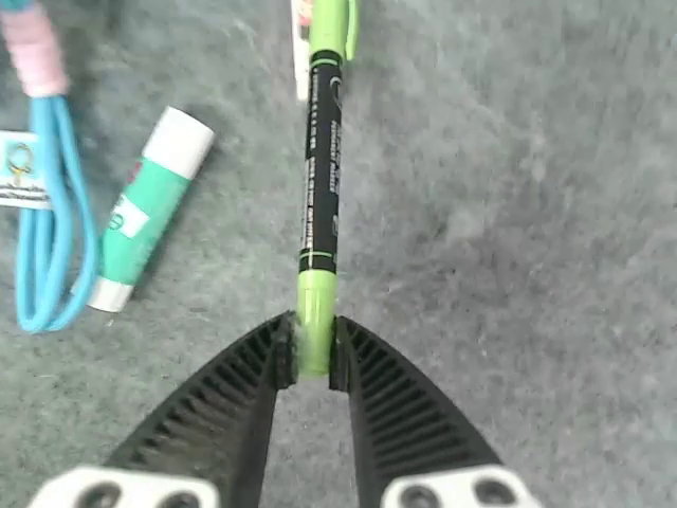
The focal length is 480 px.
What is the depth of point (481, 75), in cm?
21.6
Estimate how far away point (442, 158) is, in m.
0.215
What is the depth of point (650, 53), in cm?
22.2
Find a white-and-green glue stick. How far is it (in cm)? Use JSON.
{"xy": [180, 143], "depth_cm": 18.8}
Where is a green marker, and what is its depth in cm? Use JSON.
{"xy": [334, 25], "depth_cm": 15.0}
